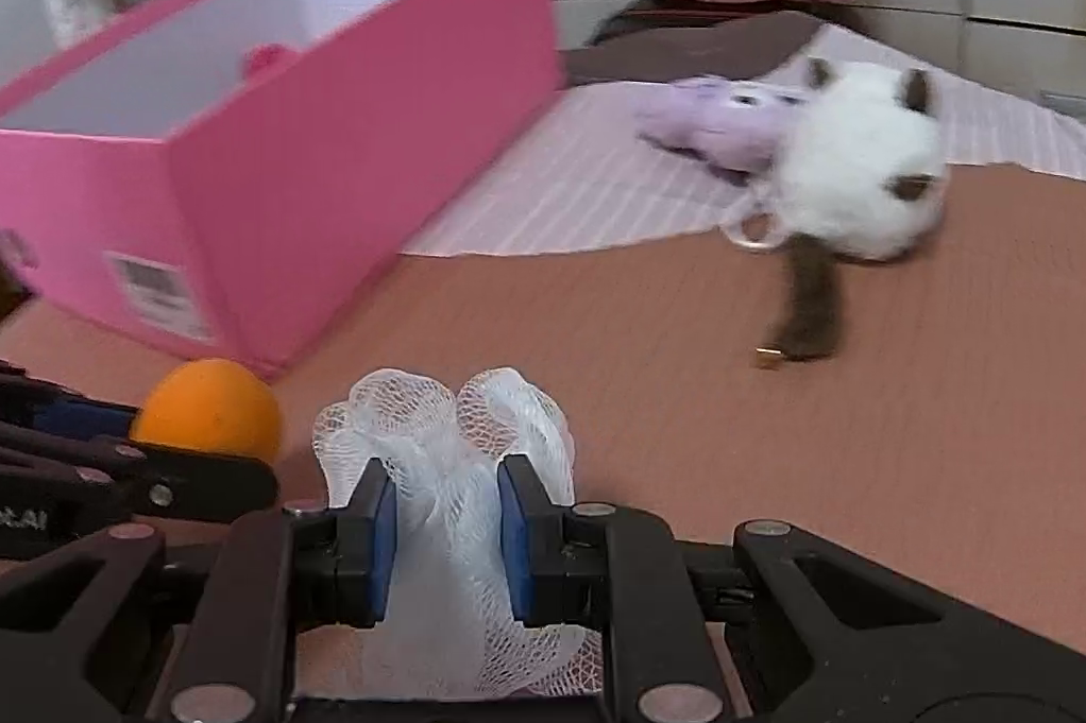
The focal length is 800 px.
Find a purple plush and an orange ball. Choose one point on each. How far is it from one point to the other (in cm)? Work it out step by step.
Purple plush: pixel (726, 121), depth ~ 33.1 cm
Orange ball: pixel (211, 403), depth ~ 21.1 cm
Offset in the image plane ~ 21.8 cm
Depth offset = 33.1 - 21.1 = 12.0 cm
Straight-line distance = sqrt(offset in the image plane**2 + depth offset**2) = sqrt(21.8**2 + 12.0**2) = 24.9 cm
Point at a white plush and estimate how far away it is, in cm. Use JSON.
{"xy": [855, 140], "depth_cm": 26.4}
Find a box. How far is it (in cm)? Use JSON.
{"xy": [182, 203], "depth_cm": 25.4}
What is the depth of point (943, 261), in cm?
27.8
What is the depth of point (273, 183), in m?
0.29
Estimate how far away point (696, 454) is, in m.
0.23
